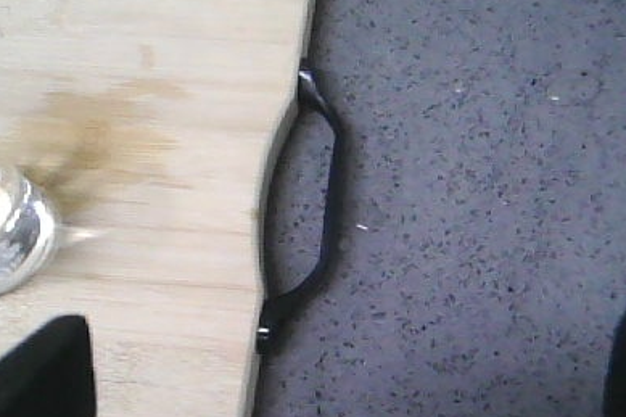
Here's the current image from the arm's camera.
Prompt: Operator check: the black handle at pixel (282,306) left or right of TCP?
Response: The answer is left.

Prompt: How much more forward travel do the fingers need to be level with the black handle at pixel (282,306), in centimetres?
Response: Around 13.1 centimetres forward.

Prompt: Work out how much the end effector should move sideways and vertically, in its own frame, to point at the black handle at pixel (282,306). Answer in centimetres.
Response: It's 2.5 centimetres left and 7.1 centimetres down in the gripper's frame.

